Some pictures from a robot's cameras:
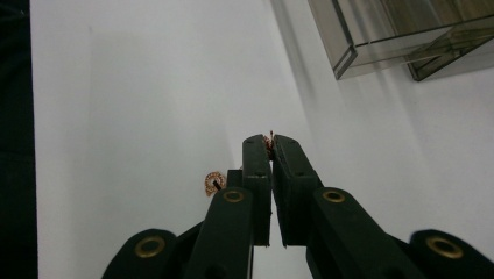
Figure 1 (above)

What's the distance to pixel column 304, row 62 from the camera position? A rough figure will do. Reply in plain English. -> The scene depth at pixel column 304, row 62 is 19 cm.
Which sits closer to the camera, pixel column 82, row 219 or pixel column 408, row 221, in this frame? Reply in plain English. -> The nearer to the camera, of pixel column 82, row 219 and pixel column 408, row 221, is pixel column 82, row 219.
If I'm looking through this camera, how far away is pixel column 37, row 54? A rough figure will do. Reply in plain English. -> From where the picture was taken, pixel column 37, row 54 is about 17 cm away.
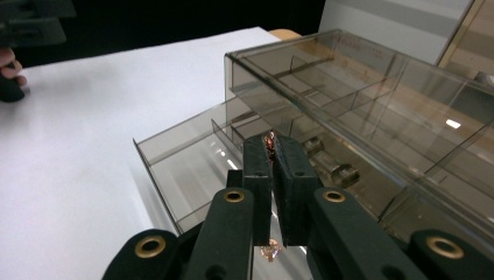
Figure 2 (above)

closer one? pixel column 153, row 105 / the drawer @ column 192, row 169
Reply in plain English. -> In this photo, of pixel column 153, row 105 and the drawer @ column 192, row 169, the one closer to the camera is the drawer @ column 192, row 169.
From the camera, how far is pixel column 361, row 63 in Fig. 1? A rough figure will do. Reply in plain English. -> The estimated depth of pixel column 361, row 63 in Fig. 1 from the camera is 15 cm.
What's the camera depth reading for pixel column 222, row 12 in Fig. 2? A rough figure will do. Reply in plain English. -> The distance between the lens and pixel column 222, row 12 in Fig. 2 is 107 cm.
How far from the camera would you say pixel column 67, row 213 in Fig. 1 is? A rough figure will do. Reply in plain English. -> The image puts pixel column 67, row 213 in Fig. 1 at a depth of 15 cm.
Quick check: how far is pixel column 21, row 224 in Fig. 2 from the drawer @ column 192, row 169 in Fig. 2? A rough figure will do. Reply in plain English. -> From pixel column 21, row 224 in Fig. 2 to the drawer @ column 192, row 169 in Fig. 2 it is 14 cm.
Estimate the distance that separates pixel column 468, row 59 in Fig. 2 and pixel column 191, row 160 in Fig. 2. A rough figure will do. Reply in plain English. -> Taking depth into account, pixel column 468, row 59 in Fig. 2 and pixel column 191, row 160 in Fig. 2 are 131 cm apart.
